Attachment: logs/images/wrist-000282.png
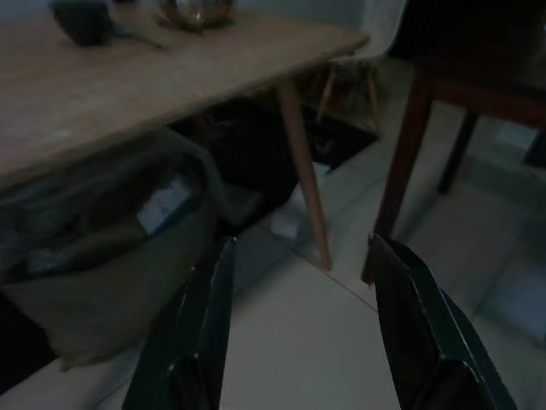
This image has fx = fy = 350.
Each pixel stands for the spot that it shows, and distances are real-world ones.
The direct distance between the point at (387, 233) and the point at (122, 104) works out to 66.5 cm.
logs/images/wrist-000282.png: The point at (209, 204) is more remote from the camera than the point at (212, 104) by 47.4 cm.
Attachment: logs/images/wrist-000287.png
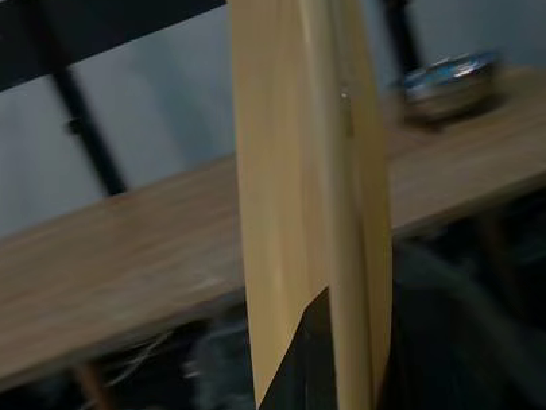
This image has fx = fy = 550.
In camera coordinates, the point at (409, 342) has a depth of 7.9 cm.
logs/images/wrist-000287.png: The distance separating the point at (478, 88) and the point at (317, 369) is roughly 72.8 cm.
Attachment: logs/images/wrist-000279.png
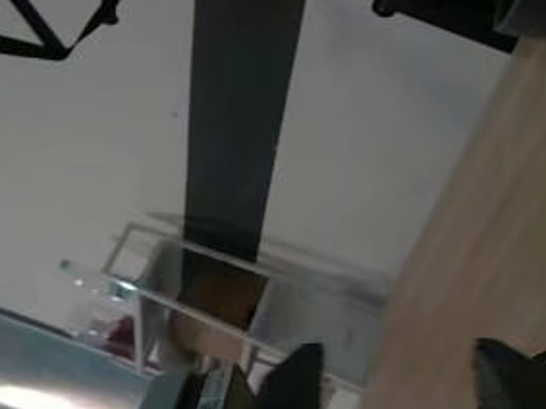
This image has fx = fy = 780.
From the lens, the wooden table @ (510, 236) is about 48.0 cm away.
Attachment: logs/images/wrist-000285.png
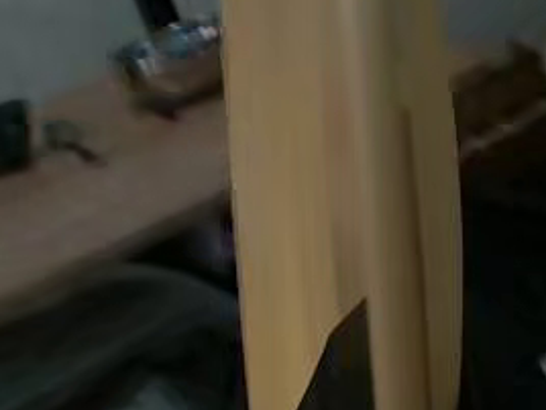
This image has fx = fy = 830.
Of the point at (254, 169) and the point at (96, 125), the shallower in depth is the point at (254, 169).
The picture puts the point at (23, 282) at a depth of 61.8 cm.
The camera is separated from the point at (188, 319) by 101.1 cm.
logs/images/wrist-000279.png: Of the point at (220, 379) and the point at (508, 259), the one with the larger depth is the point at (508, 259).
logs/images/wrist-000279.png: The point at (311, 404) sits 8.3 cm from the camera.
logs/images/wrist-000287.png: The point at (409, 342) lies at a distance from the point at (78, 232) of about 88.6 cm.
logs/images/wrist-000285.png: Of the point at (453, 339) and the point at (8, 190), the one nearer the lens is the point at (453, 339).
